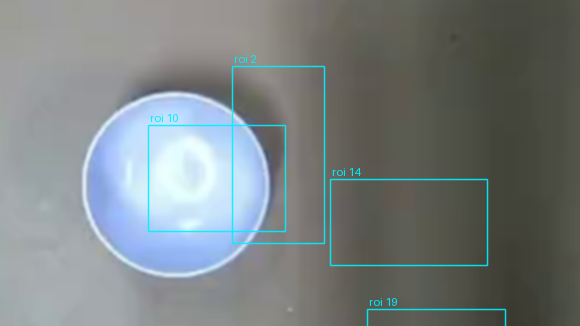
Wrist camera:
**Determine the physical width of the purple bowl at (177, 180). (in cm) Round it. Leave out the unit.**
14

